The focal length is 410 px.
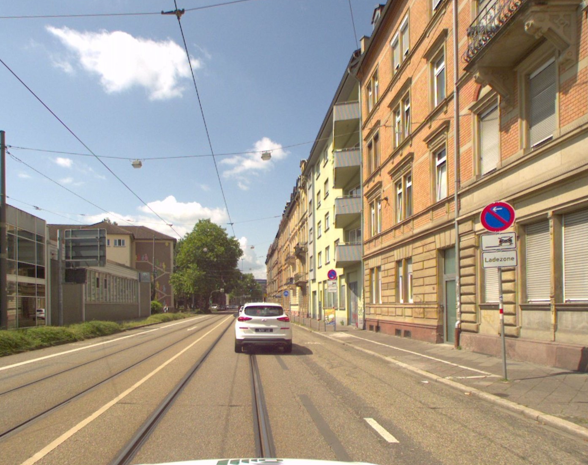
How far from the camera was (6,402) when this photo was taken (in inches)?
219

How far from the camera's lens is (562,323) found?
967 centimetres

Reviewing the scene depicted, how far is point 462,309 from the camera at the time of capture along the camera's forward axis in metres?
13.5

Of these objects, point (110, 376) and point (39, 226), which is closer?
point (110, 376)

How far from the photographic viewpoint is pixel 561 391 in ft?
23.0

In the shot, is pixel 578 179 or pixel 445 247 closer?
pixel 578 179

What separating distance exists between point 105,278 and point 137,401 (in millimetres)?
34687

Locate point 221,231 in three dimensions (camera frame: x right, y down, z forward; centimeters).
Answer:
(-1369, -6, 7541)

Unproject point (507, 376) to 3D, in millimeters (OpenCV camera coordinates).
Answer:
(4182, 2848, 8356)

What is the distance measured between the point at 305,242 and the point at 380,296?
82.1 feet

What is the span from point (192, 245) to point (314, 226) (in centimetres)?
3471

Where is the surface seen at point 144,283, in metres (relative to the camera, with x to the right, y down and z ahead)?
(-19.58, 6.42, 50.84)

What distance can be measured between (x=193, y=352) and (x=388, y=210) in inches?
480

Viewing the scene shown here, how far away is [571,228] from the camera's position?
9959 mm

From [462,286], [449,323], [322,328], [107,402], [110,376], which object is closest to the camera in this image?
[107,402]

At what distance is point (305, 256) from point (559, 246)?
36876 mm

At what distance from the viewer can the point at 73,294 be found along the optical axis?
29.3 meters

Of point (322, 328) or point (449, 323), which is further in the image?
point (322, 328)

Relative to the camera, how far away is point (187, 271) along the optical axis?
2714 inches

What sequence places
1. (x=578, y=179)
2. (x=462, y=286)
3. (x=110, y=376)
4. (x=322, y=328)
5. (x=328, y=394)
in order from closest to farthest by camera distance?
(x=328, y=394), (x=110, y=376), (x=578, y=179), (x=462, y=286), (x=322, y=328)

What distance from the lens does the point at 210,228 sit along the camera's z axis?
73.8 meters

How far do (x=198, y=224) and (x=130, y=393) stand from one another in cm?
6963

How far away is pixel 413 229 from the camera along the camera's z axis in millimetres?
17711
